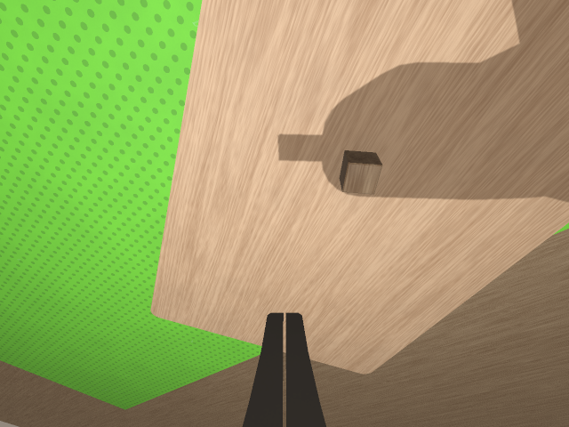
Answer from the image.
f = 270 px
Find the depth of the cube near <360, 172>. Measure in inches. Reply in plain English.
The distance between the lens and the cube near <360, 172> is 8.9 inches.
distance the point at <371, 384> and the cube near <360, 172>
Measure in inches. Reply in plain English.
The point at <371, 384> and the cube near <360, 172> are 79.3 inches apart.
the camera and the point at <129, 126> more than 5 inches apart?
Yes
